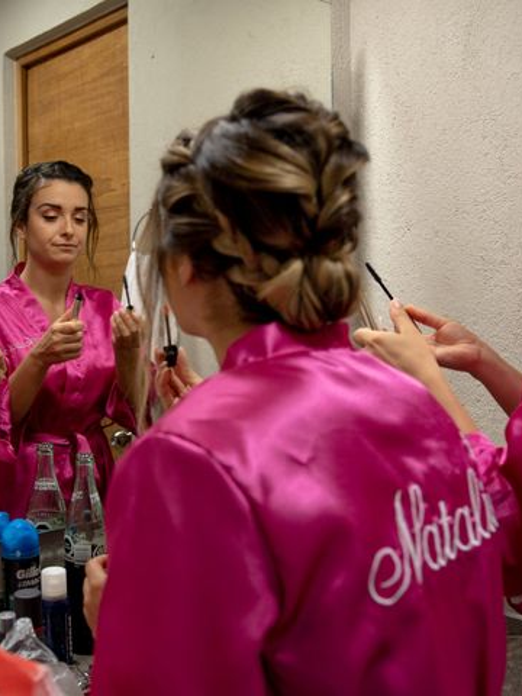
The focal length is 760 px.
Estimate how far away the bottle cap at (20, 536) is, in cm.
125.0
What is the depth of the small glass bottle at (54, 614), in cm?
111.0
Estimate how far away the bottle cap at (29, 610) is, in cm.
112.9
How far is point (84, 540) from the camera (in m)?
1.273
